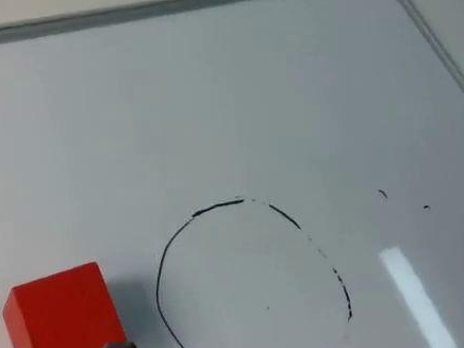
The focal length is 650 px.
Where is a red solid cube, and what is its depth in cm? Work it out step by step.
Position in the image: (62, 321)
Opposite edges: (11, 343), (115, 307)
Apparent size = √((115 − 11)² + (343 − 307)²) = 110 px
Physical size ≈ 6.3 cm
Depth = focal length × physical size / apparent size = 650 × 6.3 / 110 = 37.2 cm
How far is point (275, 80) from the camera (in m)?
0.55
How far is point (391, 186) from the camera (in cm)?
53.8
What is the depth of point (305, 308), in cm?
45.5
